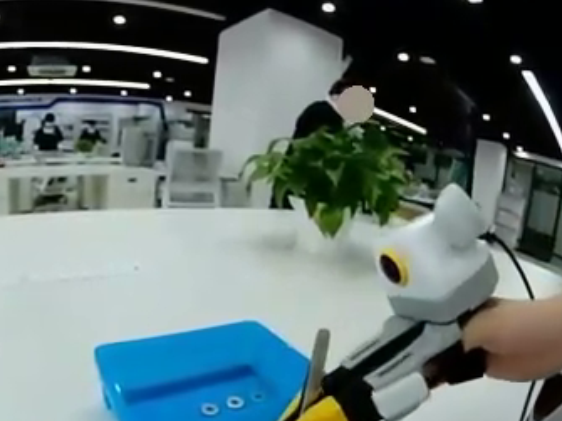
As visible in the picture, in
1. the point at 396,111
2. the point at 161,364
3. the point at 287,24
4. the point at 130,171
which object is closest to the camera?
the point at 161,364

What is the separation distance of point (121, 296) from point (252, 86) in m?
3.220

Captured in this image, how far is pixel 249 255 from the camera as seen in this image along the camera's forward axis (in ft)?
2.518

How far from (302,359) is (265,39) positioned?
3.459 metres

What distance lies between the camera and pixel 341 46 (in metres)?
3.652

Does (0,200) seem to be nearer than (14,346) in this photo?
No

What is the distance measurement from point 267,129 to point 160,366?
3182 mm

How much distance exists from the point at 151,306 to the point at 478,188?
599.9 centimetres

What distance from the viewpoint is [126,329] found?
14.89 inches

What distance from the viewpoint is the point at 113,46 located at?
13.491ft

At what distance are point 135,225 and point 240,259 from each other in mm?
354

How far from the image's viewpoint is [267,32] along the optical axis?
3.218m

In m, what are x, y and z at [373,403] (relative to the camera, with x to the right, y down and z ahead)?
(0.059, 0.108, 0.180)

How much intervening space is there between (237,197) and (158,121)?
2.448 metres

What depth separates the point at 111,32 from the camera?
400.8cm

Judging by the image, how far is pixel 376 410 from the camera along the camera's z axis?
180 mm

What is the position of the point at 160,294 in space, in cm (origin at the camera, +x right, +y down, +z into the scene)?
(-18.0, 12.5, 49.6)

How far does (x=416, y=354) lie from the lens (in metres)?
0.189

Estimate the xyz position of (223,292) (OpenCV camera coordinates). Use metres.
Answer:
(-0.089, 0.130, 0.541)

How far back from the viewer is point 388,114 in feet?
15.936

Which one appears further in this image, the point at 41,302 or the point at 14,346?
the point at 41,302

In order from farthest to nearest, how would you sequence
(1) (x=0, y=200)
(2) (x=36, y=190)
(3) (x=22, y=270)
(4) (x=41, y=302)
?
(2) (x=36, y=190)
(1) (x=0, y=200)
(3) (x=22, y=270)
(4) (x=41, y=302)

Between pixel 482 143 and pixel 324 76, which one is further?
pixel 482 143
